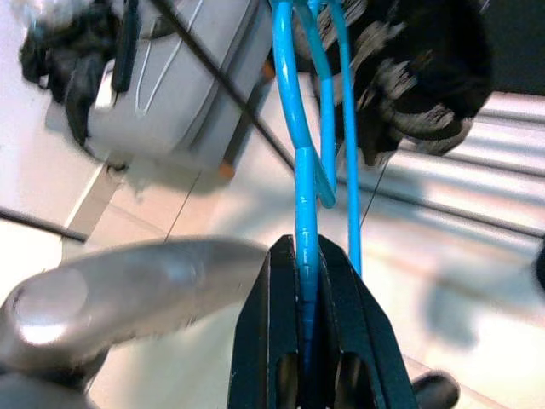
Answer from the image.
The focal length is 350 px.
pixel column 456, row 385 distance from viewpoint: 66.0 cm
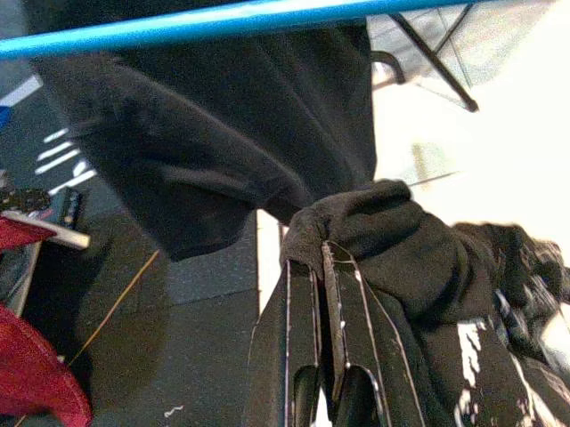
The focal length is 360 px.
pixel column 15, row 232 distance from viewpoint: 102.6 cm
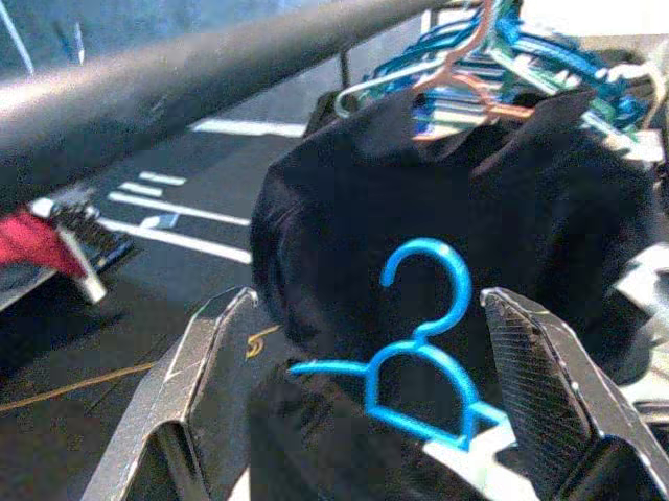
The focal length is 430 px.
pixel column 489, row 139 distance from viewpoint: 36.7 cm
